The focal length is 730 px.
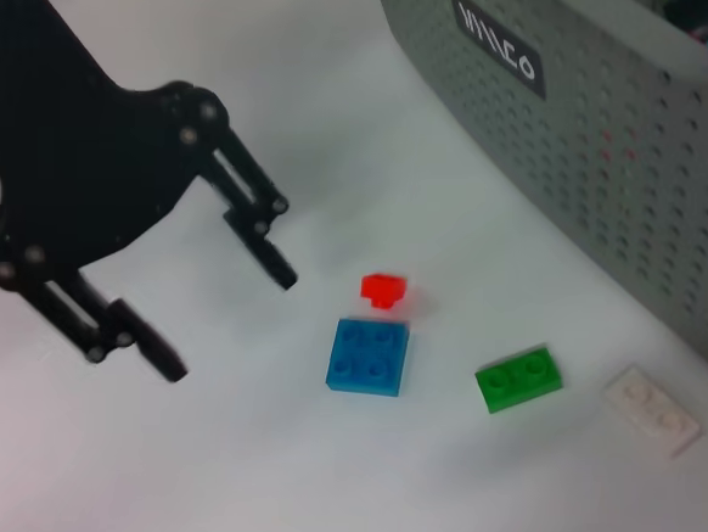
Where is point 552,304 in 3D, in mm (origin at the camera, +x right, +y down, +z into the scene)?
(85, 17, 314)

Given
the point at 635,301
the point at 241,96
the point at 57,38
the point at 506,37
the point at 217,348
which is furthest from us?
the point at 241,96

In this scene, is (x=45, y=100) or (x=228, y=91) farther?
(x=228, y=91)

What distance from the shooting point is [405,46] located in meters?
0.383

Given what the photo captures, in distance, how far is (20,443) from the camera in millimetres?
361

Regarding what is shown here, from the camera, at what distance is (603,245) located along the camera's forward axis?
0.284 meters

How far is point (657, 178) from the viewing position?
22.2 centimetres

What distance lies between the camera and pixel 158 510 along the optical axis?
0.322m

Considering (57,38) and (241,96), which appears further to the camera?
(241,96)

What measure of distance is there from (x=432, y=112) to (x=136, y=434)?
0.216 metres

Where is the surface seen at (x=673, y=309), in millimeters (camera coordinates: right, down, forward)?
(117, 16, 271)

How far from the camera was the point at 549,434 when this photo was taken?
29.0cm

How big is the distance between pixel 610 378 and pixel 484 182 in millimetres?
111

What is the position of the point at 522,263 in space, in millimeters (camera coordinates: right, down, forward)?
(75, -1, 328)

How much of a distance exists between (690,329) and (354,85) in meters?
0.222

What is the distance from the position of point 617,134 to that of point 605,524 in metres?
0.141

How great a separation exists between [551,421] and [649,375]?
0.042m

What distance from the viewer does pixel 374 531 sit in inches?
11.48

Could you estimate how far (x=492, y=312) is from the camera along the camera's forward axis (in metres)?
0.321

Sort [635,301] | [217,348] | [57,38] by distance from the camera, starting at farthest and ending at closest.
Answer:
[217,348], [635,301], [57,38]

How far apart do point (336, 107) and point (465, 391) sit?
0.589ft

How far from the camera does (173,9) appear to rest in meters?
0.489
